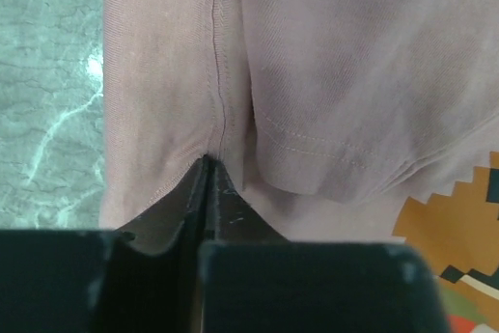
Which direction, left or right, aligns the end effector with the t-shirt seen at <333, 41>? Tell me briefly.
Looks like right.

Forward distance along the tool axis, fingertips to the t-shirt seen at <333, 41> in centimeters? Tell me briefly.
1.7 centimetres more.

